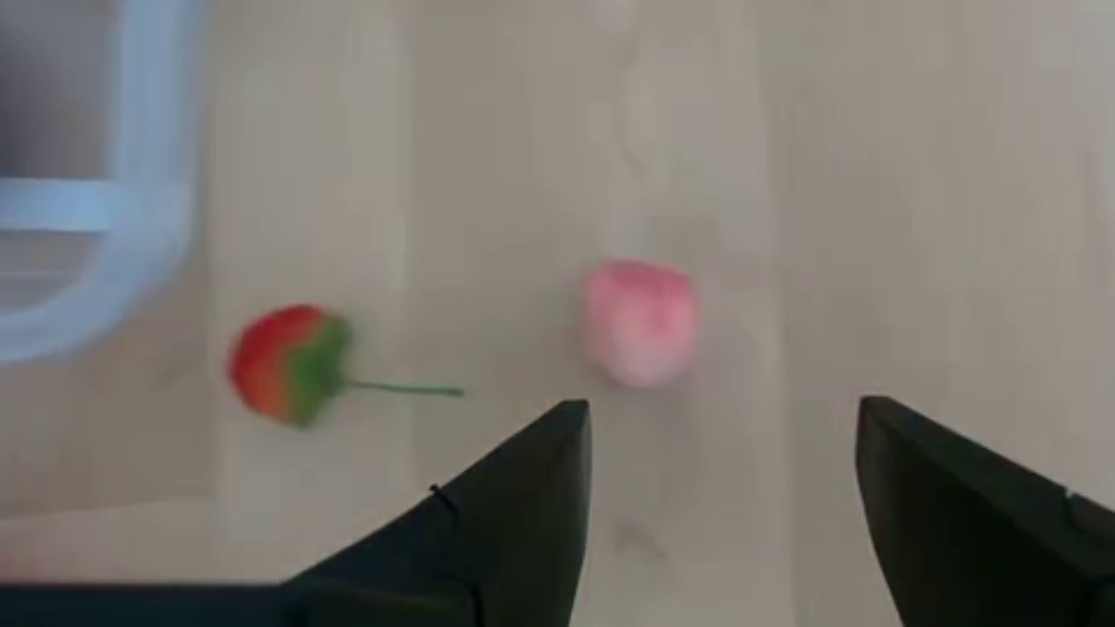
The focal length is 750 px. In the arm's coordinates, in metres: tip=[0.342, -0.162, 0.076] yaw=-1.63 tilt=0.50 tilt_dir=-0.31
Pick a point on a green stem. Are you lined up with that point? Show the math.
Green stem: pixel (362, 386)
Spot straight below the gripper: (643, 415)
Error right in the image ≈ -0.070 m
Error up in the image ≈ 0.007 m
Image right, in the arm's axes = (cos(yaw), sin(yaw)) = (cos(-1.63), sin(-1.63)) = (-0.059, -0.998)
Image up, in the arm's axes = (-sin(yaw), cos(yaw)) = (0.998, -0.059)
Move = error right · image right + error up · image up = -0.070 · (-0.059, -0.998) + 0.007 · (0.998, -0.059) = (0.011, 0.069) m
New position = tip + move = (0.342, -0.162) + (0.011, 0.069) = (0.353, -0.093) m
Distance to move = √(0.011² + 0.069²) = 0.070 m
Lined up (within 0.02 m)? 0.070 ≥ 0.02, so no
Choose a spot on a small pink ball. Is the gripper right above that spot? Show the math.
Small pink ball: pixel (639, 293)
Spot straight below the gripper: (643, 415)
Error right in the image ≈ -0.005 m
Error up in the image ≈ 0.028 m
Image right, in the arm's axes = (cos(yaw), sin(yaw)) = (cos(-1.63), sin(-1.63)) = (-0.059, -0.998)
Image up, in the arm's axes = (-sin(yaw), cos(yaw)) = (0.998, -0.059)
Move = error right · image right + error up · image up = -0.005 · (-0.059, -0.998) + 0.028 · (0.998, -0.059) = (0.028, 0.003) m
New position = tip + move = (0.342, -0.162) + (0.028, 0.003) = (0.370, -0.159) m
Distance to move = √(0.028² + 0.003²) = 0.028 m
Lined up (within 0.02 m)? 0.028 ≥ 0.02, so no
